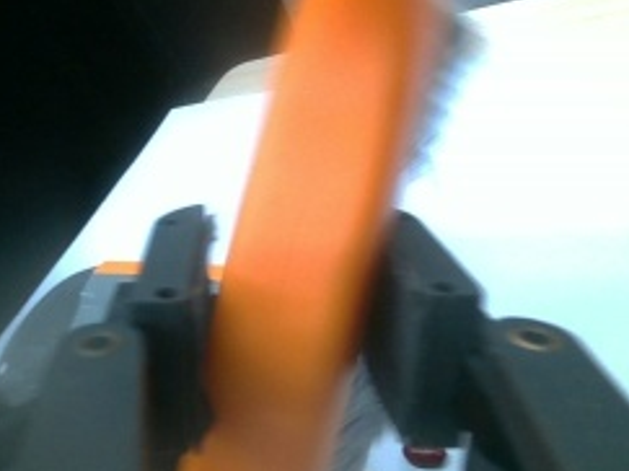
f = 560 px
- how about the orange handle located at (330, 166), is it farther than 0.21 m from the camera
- no
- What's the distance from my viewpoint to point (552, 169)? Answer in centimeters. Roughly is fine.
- approx. 29 cm
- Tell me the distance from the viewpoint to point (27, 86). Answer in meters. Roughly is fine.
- approx. 1.21 m
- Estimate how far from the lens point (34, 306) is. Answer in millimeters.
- approx. 366 mm
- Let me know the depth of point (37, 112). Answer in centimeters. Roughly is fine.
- approx. 123 cm
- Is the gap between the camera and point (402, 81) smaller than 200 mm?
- yes
